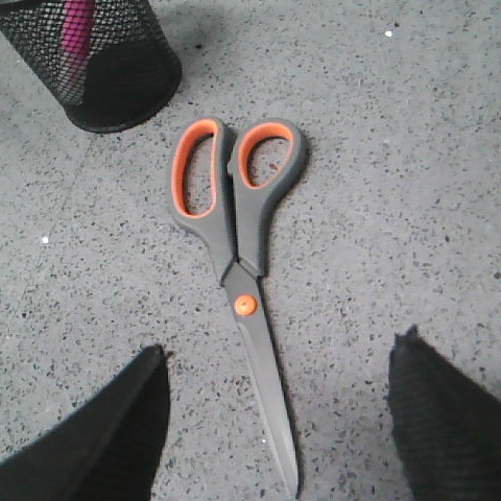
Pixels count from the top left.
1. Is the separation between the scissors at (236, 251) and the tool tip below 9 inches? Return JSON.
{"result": true}
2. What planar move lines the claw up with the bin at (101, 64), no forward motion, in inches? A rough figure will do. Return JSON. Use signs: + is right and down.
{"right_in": -4, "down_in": -2}
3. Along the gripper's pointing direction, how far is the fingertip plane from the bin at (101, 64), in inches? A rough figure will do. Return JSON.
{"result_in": 8}
